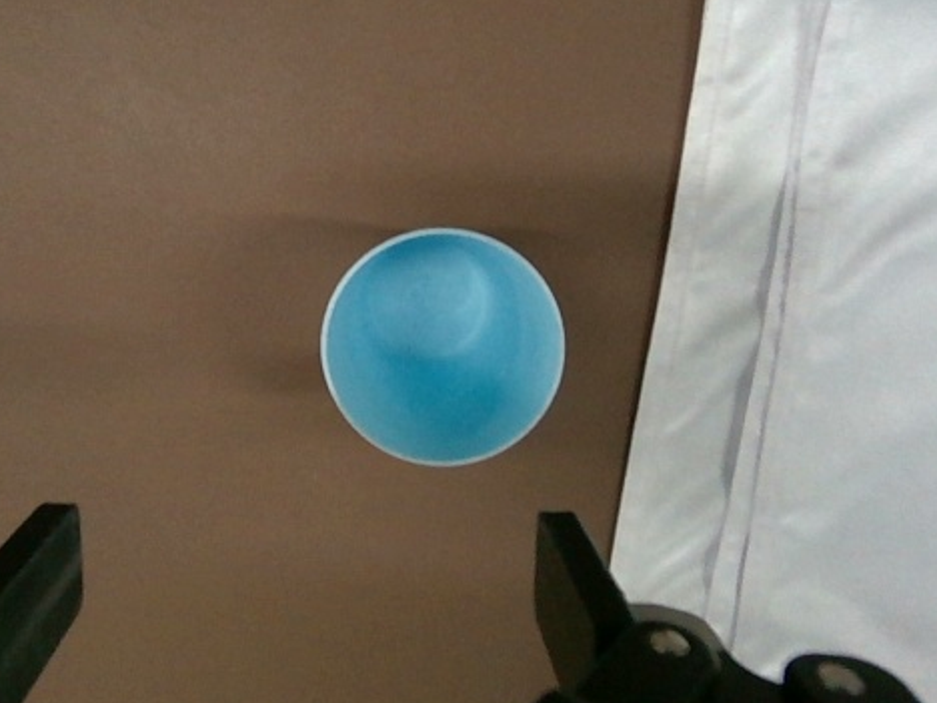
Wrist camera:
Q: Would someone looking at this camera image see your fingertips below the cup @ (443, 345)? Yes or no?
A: Yes.
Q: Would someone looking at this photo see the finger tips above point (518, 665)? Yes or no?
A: Yes.
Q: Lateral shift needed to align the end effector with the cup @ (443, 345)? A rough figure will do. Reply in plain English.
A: Lining my fingers up with the cup @ (443, 345) takes a sideways move of 5cm to the right.
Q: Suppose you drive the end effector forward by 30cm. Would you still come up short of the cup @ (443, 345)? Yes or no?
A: no
